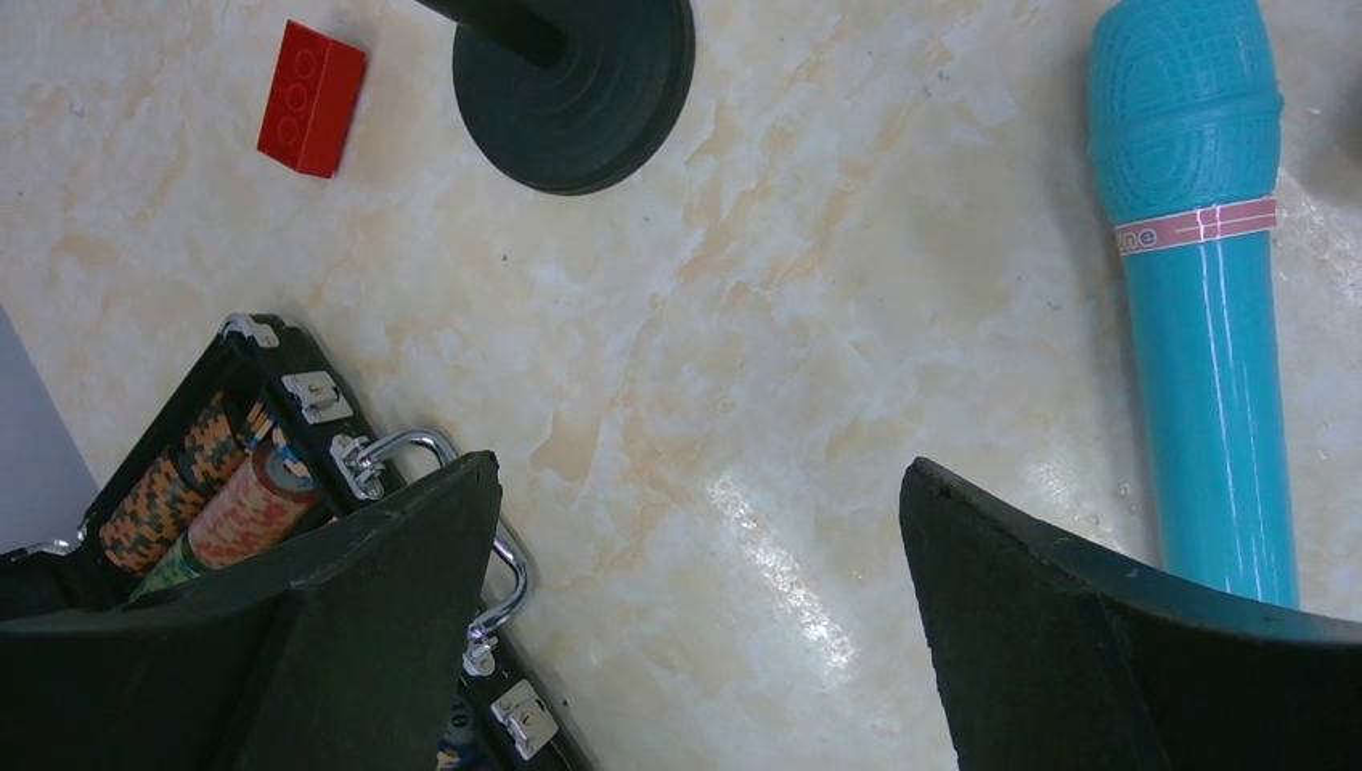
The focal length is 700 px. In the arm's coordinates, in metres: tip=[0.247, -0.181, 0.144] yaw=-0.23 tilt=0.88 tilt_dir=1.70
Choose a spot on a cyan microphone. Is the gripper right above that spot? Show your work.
Cyan microphone: at (1203, 320)
Where the gripper would land: (823, 417)
Error right in the image ≈ 0.114 m
Error up in the image ≈ 0.036 m
Image right, in the arm's axes = (cos(yaw), sin(yaw)) = (cos(-0.23), sin(-0.23)) = (0.974, -0.228)
Image up, in the arm's axes = (-sin(yaw), cos(yaw)) = (0.228, 0.974)
Move = error right × image right + error up × image up = 0.114 × (0.974, -0.228) + 0.036 × (0.228, 0.974) = (0.119, 0.009) m
Goal = tip + move = (0.247, -0.181) + (0.119, 0.009) = (0.366, -0.172) m
Length of the move = √(0.119² + 0.009²) = 0.119 m
Lined up (within 0.02 m)? 0.119 ≥ 0.02, so no
